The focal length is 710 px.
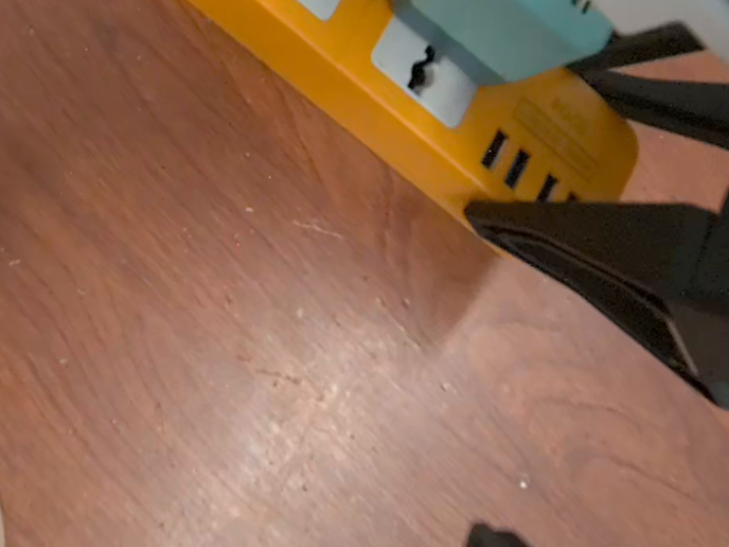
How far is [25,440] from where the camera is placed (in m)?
0.20

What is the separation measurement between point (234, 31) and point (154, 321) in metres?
0.09

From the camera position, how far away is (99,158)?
0.651ft

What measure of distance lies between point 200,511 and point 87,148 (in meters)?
0.11

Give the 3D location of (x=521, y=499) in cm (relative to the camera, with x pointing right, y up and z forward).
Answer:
(5.0, -7.1, 28.0)

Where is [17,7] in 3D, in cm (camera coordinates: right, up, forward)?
(-10.0, 7.1, 18.2)

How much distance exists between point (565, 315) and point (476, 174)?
0.265ft

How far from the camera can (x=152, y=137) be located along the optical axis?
0.20 m

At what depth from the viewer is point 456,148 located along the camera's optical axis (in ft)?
0.72

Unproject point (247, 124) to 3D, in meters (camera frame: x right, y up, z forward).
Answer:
(-0.037, 0.044, 0.219)

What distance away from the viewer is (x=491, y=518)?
0.900 feet

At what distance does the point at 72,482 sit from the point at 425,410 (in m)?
0.12

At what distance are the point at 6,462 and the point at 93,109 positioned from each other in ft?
0.32

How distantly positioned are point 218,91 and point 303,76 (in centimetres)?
2.7

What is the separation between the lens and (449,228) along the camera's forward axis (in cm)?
25.8

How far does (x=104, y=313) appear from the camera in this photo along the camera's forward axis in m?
0.20

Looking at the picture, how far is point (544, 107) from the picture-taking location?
230 millimetres

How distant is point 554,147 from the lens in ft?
0.77
